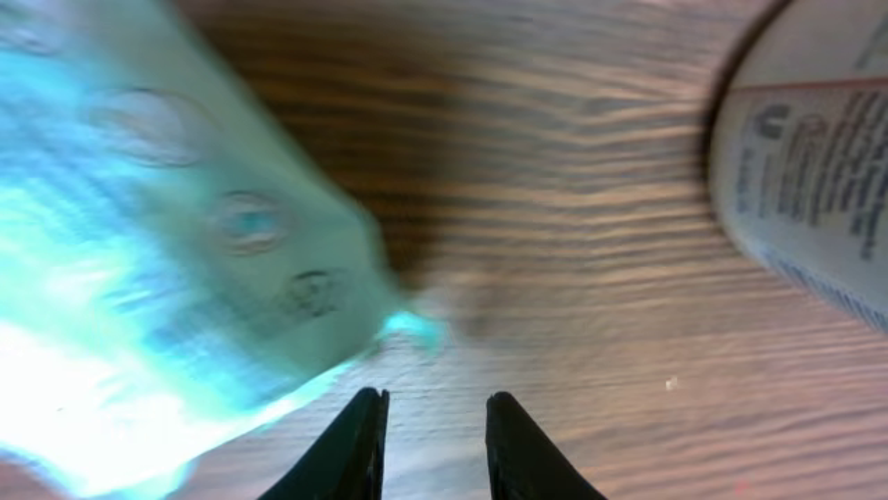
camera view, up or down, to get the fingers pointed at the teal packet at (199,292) up
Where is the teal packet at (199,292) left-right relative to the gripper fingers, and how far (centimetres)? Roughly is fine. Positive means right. -4
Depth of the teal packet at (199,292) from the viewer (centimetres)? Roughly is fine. 7
